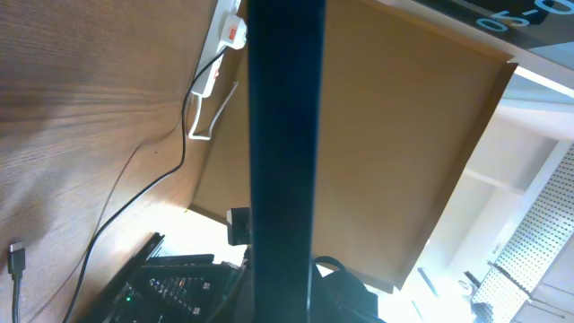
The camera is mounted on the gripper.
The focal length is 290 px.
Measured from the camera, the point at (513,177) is two thousand one hundred forty-six millimetres away.
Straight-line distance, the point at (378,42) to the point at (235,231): seven hundred eighty-four millimetres.
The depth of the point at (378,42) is eight hundred eighty-one millimetres.
